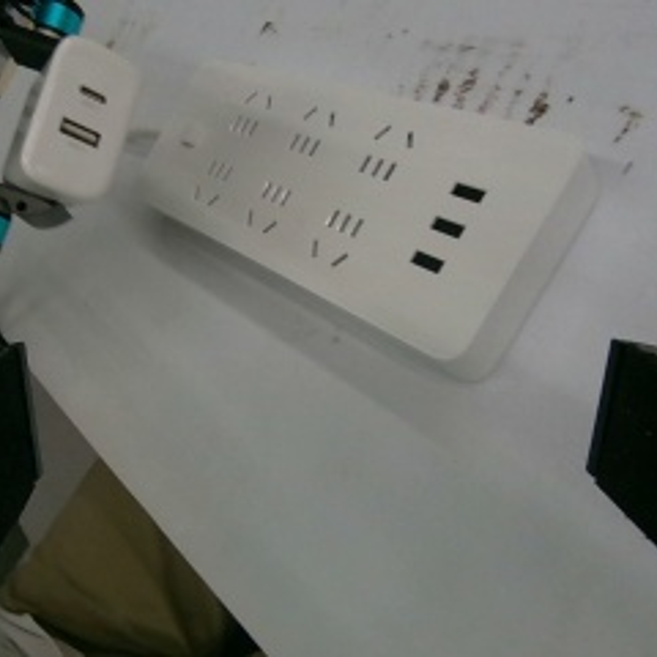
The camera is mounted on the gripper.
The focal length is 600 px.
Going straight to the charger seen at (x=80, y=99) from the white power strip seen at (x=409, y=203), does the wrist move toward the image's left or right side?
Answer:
left
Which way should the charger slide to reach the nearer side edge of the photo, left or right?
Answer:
left
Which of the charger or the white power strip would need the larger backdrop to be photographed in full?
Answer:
the white power strip
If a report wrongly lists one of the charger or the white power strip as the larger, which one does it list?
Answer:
the charger
